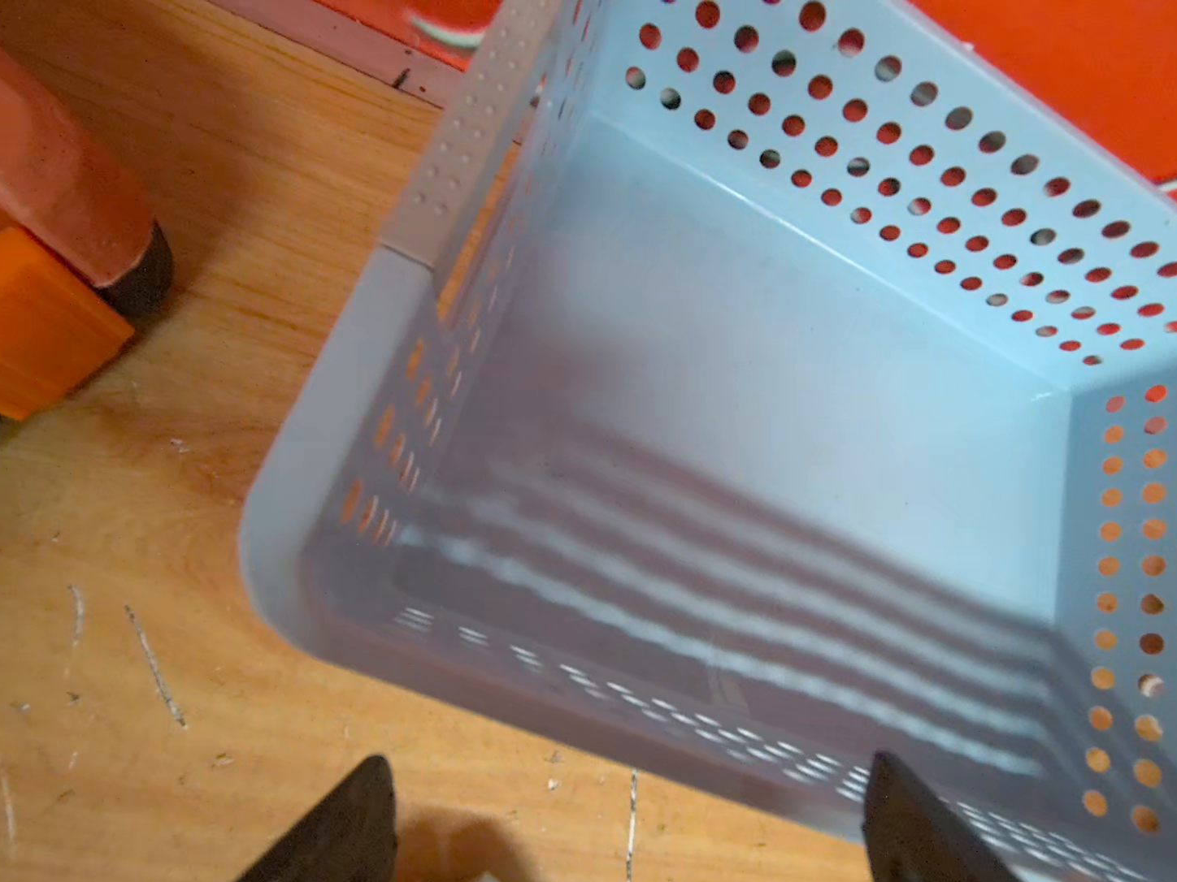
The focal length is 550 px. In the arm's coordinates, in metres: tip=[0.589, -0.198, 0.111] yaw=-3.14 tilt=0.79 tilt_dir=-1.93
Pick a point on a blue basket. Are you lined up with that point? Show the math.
Blue basket: pixel (764, 168)
Where the gripper would land if it went straight down: (536, 712)
Offset right in the image ≈ 0.077 m
Offset up in the image ≈ 0.188 m
Image right, in the arm's axes = (cos(yaw), sin(yaw)) = (cos(-3.14), sin(-3.14)) = (-1.000, -0.002)
Image up, in the arm's axes = (-sin(yaw), cos(yaw)) = (0.002, -1.000)
Move = offset right × image right + offset up × image up = 0.077 × (-1.000, -0.002) + 0.188 × (0.002, -1.000) = (-0.077, -0.188) m
New position = tip + move = (0.589, -0.198) + (-0.077, -0.188) = (0.512, -0.386) m
Length of the move = √((-0.077)² + (-0.188)²) = 0.203 m
Lined up (within 0.02 m)? 0.203 ≥ 0.02, so no
